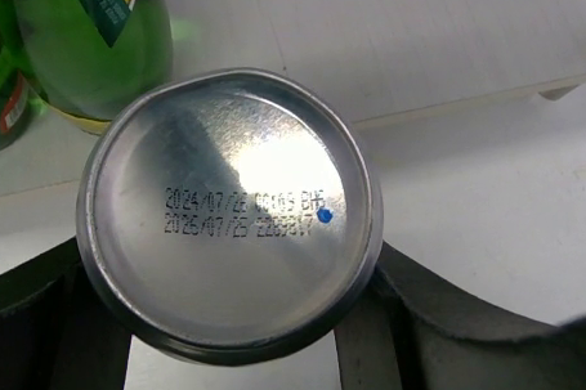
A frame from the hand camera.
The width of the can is 5 cm.
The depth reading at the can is 9 cm.
